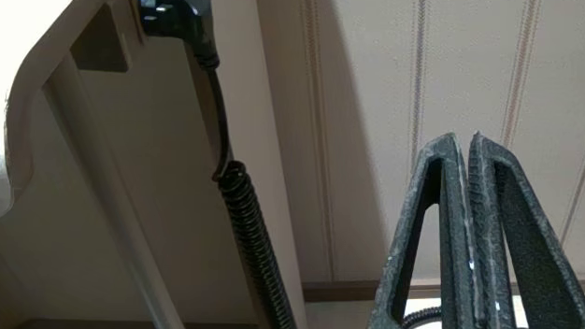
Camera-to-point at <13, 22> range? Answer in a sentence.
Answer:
The camera is 11.3 in from the point at <13, 22>.
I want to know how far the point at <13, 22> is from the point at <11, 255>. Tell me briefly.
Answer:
Roughly 32.7 in.
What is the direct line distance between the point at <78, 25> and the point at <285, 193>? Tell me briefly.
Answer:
Close to 22.6 in.
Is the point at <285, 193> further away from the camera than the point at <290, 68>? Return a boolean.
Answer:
True
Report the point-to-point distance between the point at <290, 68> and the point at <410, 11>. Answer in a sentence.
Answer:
My estimate is 6.5 in.
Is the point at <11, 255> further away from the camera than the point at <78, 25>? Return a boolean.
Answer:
True
